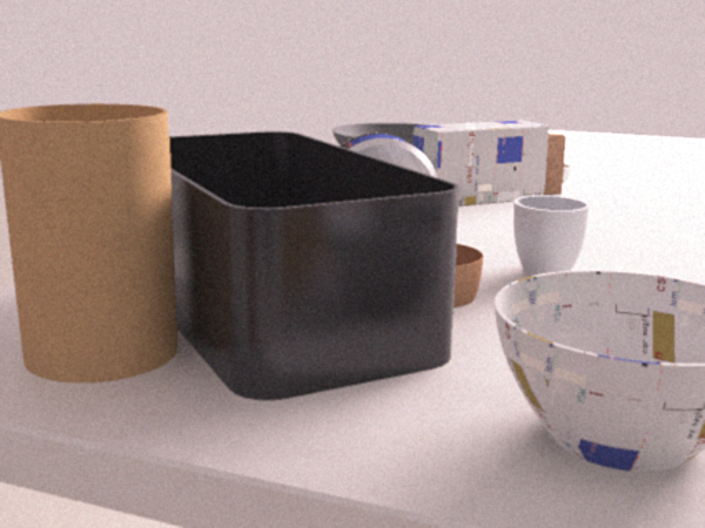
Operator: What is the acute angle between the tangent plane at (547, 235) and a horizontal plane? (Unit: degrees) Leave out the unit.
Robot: 85
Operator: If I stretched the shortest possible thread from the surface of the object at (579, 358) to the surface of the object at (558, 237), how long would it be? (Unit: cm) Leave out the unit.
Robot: 16
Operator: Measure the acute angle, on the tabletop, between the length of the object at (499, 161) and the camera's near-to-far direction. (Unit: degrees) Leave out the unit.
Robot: 64
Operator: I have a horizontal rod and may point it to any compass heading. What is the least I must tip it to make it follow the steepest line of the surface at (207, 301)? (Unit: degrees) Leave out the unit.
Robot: 90
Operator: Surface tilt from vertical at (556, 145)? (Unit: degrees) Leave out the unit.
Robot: 0
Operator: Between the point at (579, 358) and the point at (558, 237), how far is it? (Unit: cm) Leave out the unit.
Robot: 26
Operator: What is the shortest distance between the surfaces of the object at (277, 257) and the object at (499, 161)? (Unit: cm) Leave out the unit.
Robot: 19
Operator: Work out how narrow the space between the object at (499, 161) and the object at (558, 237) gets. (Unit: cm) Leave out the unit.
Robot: 17
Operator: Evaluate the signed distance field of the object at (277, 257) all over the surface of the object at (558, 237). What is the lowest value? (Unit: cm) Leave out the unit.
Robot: 11
